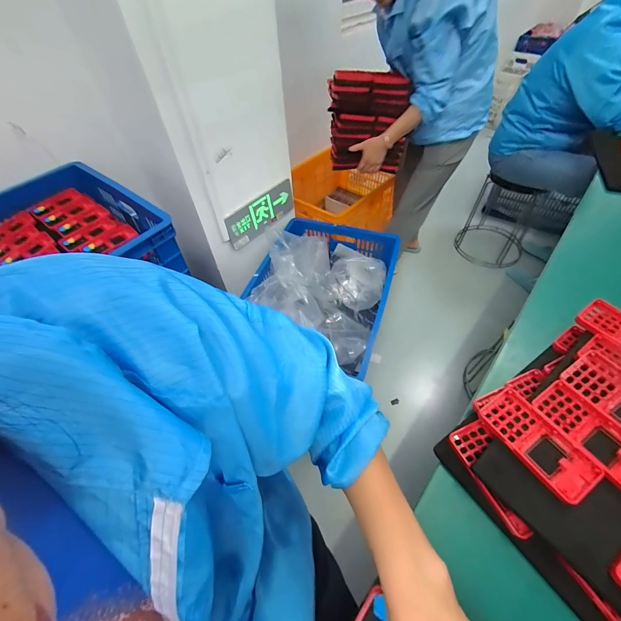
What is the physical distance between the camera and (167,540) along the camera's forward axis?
0.571ft

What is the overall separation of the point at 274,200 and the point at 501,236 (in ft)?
4.705

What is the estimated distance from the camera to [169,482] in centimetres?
16.9

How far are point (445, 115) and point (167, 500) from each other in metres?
1.325

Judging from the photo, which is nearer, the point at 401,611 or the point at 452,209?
the point at 401,611

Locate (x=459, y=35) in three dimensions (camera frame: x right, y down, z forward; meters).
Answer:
(0.456, -0.844, 0.923)

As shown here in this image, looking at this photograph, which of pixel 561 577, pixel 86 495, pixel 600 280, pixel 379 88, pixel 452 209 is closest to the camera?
pixel 86 495

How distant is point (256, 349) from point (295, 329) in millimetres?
58

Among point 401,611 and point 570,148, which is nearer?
point 401,611

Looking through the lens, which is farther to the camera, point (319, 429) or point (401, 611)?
point (319, 429)

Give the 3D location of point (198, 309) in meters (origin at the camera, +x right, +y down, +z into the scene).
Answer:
(-0.081, -0.001, 0.219)

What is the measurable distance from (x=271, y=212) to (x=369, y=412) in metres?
1.019

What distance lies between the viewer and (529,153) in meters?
1.278

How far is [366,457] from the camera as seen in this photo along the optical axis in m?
0.307

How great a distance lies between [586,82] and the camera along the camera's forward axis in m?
1.045

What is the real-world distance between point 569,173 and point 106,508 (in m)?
1.811

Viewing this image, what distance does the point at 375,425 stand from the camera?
1.100ft

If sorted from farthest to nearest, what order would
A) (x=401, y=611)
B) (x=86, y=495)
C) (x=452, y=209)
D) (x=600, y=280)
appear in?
(x=452, y=209) → (x=600, y=280) → (x=401, y=611) → (x=86, y=495)

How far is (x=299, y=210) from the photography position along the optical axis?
1464 millimetres

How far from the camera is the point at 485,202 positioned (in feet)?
6.085

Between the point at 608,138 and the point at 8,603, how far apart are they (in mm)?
1824

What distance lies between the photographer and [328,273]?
123.4cm

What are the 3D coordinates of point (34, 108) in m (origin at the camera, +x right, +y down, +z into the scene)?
(-0.723, -0.529, 0.789)
